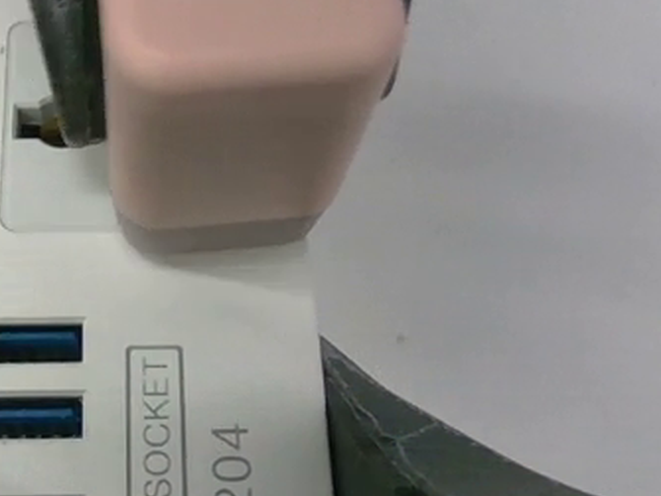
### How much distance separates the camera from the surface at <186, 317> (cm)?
Roughly 10.6 cm from the viewpoint.

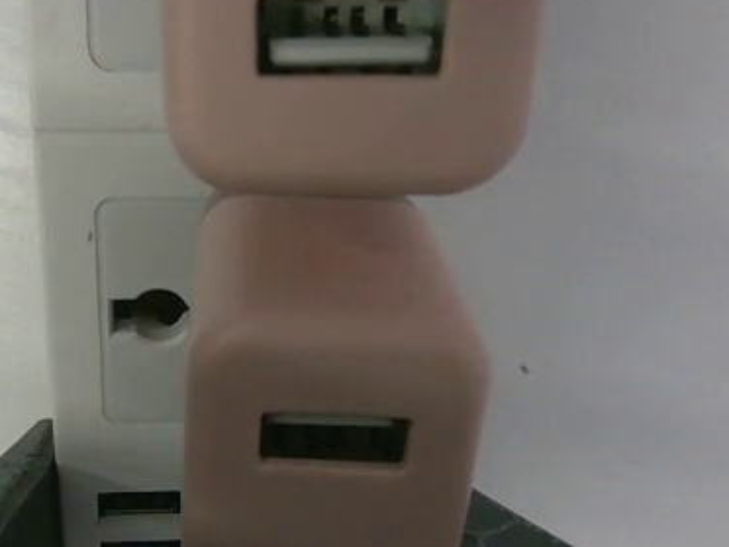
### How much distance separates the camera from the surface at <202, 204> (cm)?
Roughly 10.9 cm from the viewpoint.

